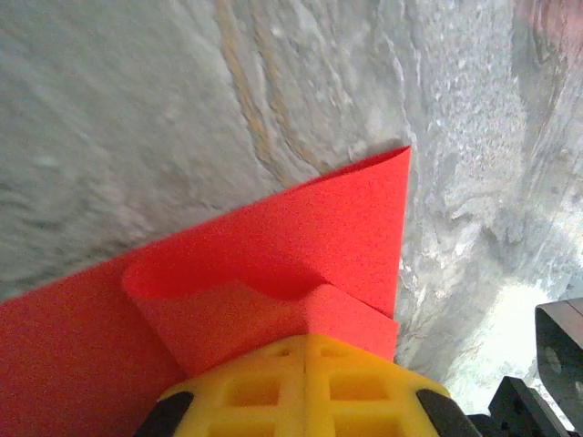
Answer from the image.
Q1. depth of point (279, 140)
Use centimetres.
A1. Somewhere near 6.7 centimetres.

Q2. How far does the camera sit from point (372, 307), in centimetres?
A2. Around 11.0 centimetres.

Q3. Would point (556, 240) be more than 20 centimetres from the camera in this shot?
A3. yes

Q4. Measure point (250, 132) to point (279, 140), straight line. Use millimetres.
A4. My estimate is 7 millimetres.

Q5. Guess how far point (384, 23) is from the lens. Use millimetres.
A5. 76 millimetres, roughly.

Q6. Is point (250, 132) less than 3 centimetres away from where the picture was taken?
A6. no

